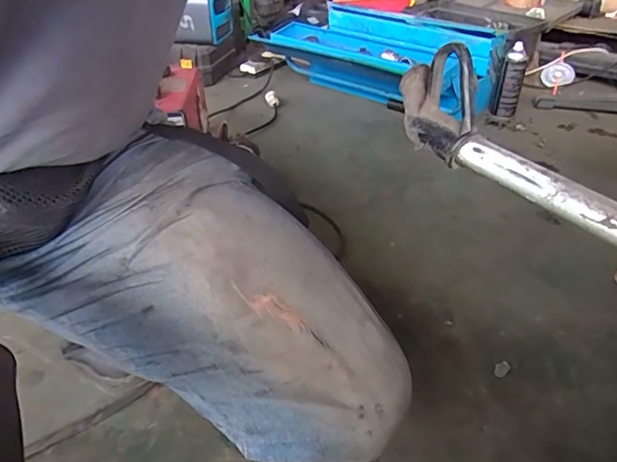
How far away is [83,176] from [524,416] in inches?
21.20

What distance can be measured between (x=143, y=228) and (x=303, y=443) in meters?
0.210

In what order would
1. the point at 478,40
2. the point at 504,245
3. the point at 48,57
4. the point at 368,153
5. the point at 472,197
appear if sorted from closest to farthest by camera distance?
the point at 48,57 < the point at 504,245 < the point at 472,197 < the point at 368,153 < the point at 478,40

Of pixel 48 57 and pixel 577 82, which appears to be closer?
pixel 48 57

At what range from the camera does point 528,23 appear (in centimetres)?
166.4

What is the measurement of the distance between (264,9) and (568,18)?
45.81 inches

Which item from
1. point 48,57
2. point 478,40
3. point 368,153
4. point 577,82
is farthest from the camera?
point 577,82

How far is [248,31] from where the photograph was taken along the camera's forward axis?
1768mm

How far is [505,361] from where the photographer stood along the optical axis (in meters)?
0.638

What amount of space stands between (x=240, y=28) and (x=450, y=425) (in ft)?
5.191

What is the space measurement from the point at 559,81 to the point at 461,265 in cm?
101.8

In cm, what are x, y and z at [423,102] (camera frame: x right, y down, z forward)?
(7.9, -8.8, 33.6)

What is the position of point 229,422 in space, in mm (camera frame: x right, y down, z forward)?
(-62, 150, 378)

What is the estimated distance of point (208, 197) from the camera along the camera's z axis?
41.4 cm

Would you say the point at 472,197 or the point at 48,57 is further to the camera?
the point at 472,197

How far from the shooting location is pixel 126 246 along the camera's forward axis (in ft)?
1.264

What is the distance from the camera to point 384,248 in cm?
86.6

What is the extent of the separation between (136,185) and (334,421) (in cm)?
24.9

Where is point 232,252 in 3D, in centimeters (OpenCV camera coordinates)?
(-6.1, 1.7, 39.1)

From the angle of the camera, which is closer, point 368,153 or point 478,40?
point 368,153

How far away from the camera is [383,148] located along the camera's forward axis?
118.6cm

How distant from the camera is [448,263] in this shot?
845 mm

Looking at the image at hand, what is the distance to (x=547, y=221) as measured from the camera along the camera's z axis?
36.62 inches
